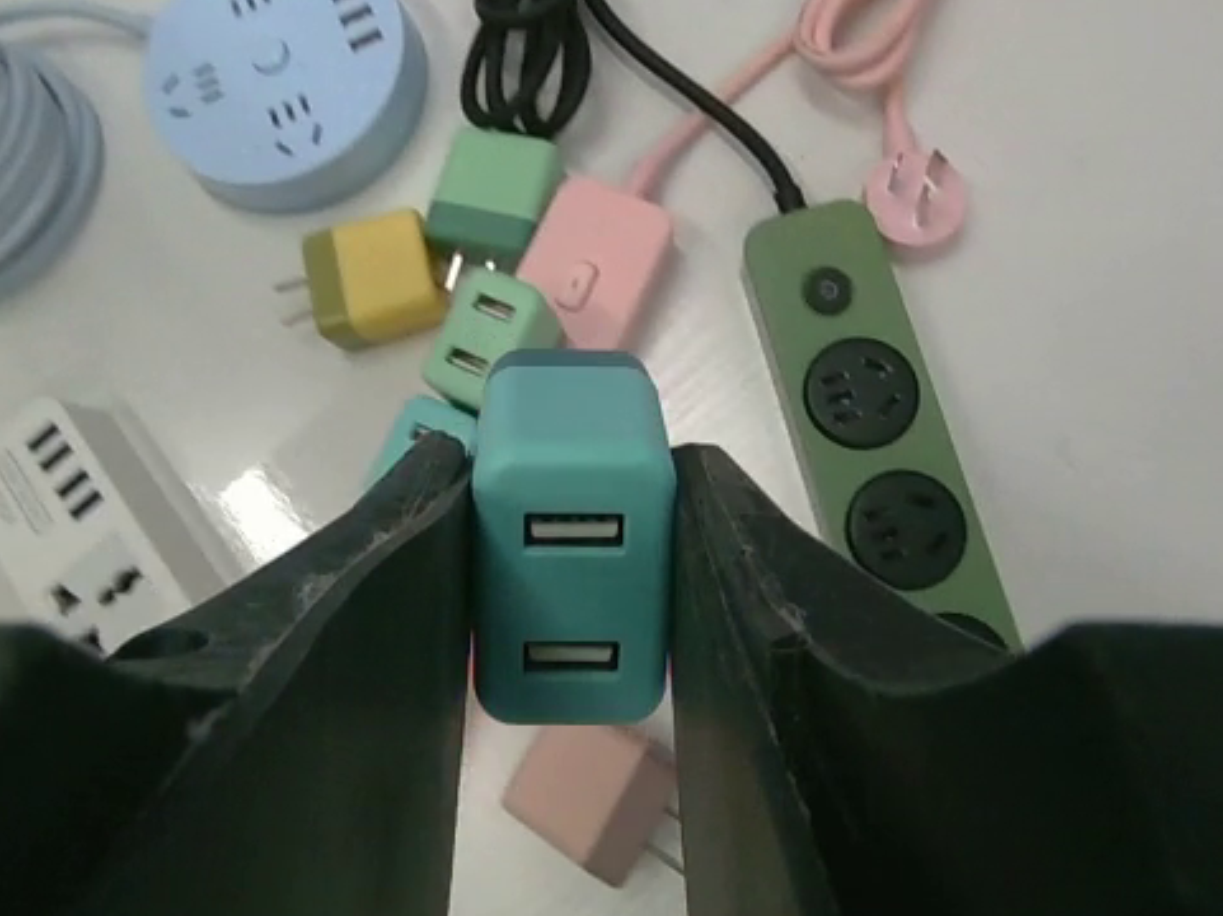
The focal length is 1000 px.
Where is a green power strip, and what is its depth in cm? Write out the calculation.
Location: (870, 438)
Endpoints: (801, 465), (940, 418)
Apparent span = sqrt((940 - 801)**2 + (465 - 418)**2) = 147 px
Physical span ~ 4.7 cm
Distance from the camera = focal length * physical span / apparent span = 1000 * 4.7 / 147 = 32.0 cm
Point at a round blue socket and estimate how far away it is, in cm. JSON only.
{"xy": [283, 57], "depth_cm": 38.1}
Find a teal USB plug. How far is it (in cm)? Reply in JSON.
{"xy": [573, 466], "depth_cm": 12.3}
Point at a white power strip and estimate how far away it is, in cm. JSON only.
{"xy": [102, 561], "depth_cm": 34.0}
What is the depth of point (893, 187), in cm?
35.0
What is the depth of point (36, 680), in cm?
3.8
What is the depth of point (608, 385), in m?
0.143
